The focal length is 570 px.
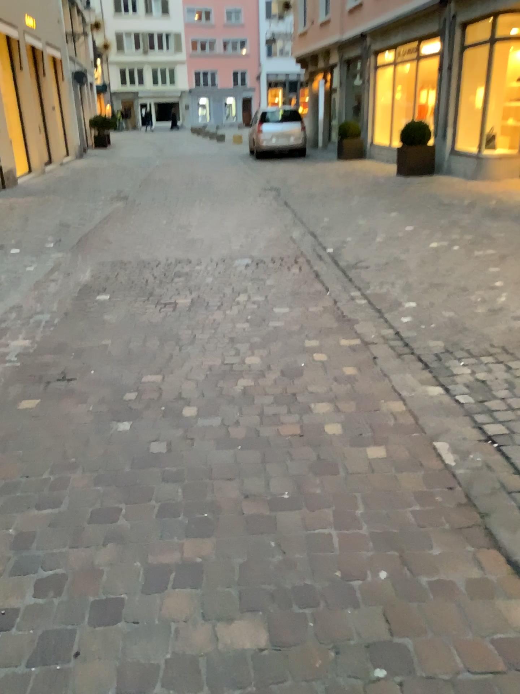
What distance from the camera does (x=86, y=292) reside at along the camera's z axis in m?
4.75

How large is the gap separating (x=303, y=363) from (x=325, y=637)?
186 cm

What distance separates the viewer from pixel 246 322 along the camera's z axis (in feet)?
12.9

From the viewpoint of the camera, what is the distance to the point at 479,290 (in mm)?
4418

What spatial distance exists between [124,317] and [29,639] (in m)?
2.80

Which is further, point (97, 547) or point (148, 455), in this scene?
point (148, 455)

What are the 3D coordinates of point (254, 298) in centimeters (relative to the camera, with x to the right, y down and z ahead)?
(-3, -32, 446)

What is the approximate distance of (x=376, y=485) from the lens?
7.00 ft

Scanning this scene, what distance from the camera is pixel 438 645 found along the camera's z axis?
1.47 metres

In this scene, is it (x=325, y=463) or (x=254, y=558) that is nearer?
(x=254, y=558)

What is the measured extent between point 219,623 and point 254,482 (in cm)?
67

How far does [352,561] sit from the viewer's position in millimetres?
1750

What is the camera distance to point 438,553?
5.85 feet

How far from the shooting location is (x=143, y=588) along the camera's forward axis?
1664 millimetres

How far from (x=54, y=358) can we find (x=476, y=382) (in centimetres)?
241

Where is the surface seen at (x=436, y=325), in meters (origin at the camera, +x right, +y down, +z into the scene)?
(1.17, -0.09, 3.76)

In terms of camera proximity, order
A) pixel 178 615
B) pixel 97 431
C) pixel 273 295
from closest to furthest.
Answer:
pixel 178 615, pixel 97 431, pixel 273 295

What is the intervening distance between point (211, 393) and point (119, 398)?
1.51 ft

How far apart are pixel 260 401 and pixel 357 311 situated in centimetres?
156

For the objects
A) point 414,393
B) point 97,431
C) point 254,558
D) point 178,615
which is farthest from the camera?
point 414,393

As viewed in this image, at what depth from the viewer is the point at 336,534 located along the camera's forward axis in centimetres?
187

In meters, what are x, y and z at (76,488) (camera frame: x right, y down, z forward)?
(-0.69, 0.56, 2.16)

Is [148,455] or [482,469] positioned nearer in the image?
[482,469]
